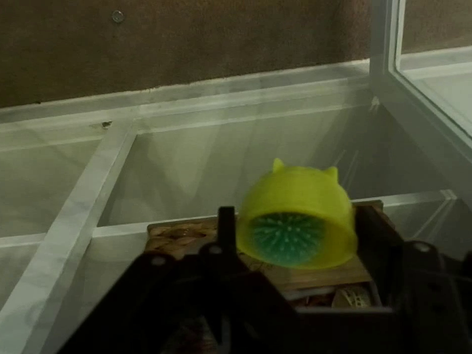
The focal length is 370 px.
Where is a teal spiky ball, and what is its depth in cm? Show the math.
Location: (287, 233)
Edge pixels: (252, 239), (323, 239)
Size in the image = 323 − 252 = 71 px
Physical size ≈ 3.2 cm
Distance = focal length × physical size / size in the image = 370 × 3.2 / 71 = 16.7 cm
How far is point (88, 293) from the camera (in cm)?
56.3
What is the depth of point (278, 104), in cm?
69.3
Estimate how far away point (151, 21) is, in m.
0.701
